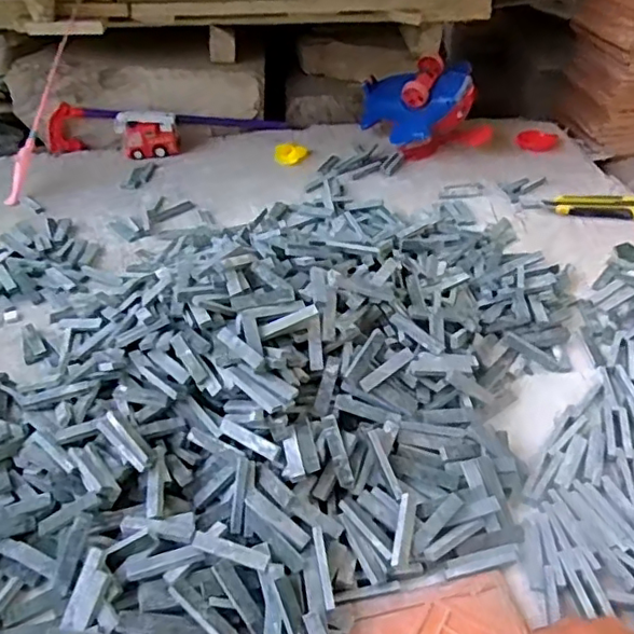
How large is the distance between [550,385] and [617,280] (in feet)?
0.648

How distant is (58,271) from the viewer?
0.801 metres

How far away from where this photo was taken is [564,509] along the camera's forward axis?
1.788 ft

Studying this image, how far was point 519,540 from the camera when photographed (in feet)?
1.752

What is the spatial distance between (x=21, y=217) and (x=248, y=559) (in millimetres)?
631

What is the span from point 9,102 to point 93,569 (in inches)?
33.00

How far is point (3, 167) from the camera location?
983mm

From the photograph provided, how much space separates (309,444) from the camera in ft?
1.799

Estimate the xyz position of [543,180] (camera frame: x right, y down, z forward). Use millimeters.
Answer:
(346, -208, 957)

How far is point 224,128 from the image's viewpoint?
108.3 centimetres

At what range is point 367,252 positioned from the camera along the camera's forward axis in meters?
0.708

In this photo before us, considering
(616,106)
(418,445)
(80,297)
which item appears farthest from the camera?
(616,106)

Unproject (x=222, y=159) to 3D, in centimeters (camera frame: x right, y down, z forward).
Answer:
(-15.5, -25.9, 103.0)

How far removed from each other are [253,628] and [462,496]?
0.201 m

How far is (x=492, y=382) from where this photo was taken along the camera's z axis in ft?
2.117

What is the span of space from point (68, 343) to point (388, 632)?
44.3 centimetres

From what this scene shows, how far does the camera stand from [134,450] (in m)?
0.542

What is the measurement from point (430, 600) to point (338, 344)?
0.239 m

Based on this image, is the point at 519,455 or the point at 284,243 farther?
the point at 284,243

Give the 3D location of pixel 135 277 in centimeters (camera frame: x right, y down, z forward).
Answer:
(-22.6, -4.9, 78.2)

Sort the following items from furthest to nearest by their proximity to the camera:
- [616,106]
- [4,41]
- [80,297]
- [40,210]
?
[4,41], [616,106], [40,210], [80,297]

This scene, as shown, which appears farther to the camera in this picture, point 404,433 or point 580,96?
point 580,96

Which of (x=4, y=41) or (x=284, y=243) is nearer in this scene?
(x=284, y=243)
